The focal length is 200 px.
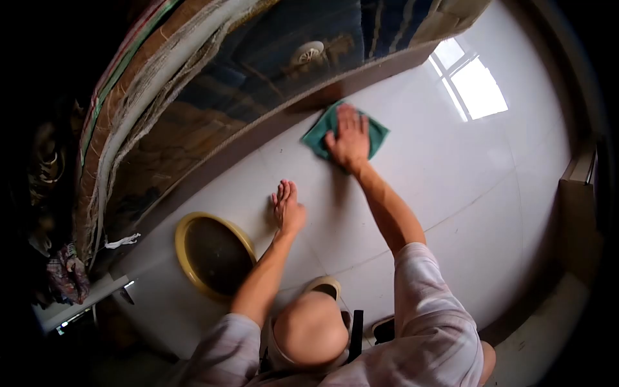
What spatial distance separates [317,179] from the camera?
556mm

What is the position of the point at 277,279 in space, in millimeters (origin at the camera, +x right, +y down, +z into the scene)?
(-64, 190, 369)

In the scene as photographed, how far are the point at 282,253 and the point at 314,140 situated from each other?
0.31m

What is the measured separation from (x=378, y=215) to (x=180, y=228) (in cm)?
60.6

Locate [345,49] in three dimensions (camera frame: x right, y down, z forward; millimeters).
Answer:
(42, -158, 185)

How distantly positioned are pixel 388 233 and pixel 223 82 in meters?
0.37

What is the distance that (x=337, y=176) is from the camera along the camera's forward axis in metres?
0.55

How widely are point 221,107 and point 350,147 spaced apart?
35.6 centimetres

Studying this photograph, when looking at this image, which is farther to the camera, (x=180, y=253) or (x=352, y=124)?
(x=180, y=253)

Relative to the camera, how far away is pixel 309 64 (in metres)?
0.20

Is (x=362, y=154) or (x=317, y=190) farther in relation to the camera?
(x=317, y=190)

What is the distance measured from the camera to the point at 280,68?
181 millimetres

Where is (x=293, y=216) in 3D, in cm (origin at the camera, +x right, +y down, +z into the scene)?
(-3.7, 7.5, 48.4)

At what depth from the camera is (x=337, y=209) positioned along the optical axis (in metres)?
0.56

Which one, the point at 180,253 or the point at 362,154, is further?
the point at 180,253

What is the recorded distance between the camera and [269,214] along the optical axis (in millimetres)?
602

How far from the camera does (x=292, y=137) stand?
558 mm

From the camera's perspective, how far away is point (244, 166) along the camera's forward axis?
59.8 cm

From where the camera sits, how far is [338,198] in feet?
1.83

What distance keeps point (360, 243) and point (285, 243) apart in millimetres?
247

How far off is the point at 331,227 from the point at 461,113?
2906 millimetres
